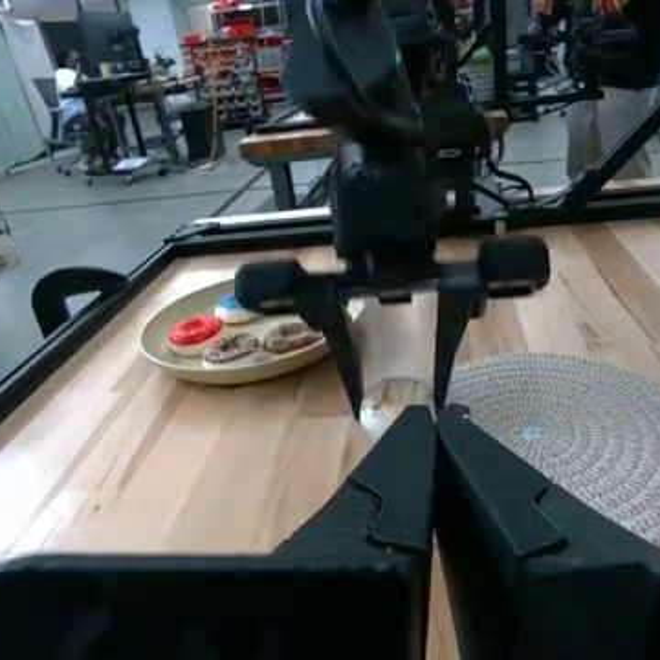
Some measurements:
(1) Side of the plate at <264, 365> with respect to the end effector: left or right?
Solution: Left
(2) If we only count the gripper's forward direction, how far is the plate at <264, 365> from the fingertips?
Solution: 0.326 m
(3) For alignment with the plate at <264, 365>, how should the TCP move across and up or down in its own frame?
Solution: 0.104 m to the left, 0.123 m down
